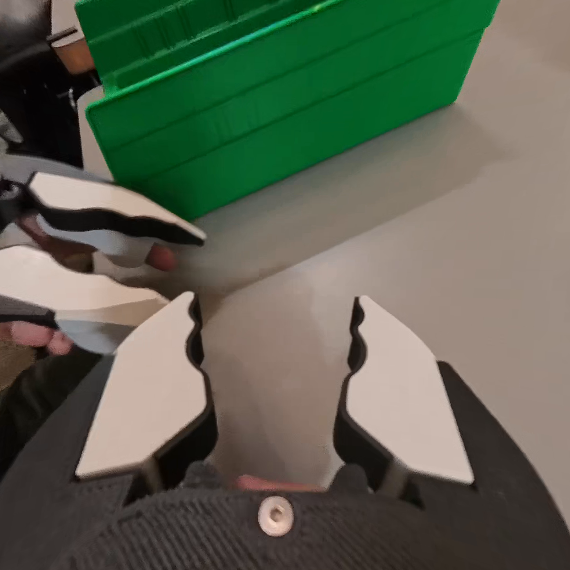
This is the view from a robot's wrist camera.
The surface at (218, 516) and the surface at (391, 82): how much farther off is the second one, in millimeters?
~187 mm
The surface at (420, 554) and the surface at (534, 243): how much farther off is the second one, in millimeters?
~148 mm
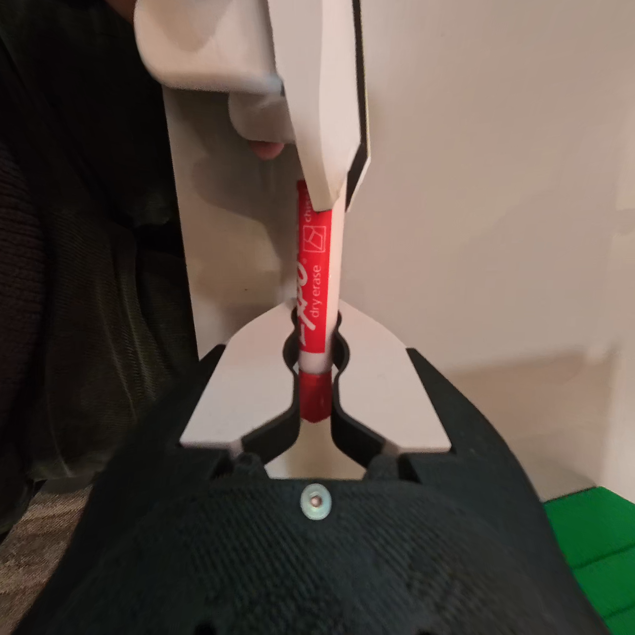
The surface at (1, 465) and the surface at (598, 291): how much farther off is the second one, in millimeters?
~31 mm
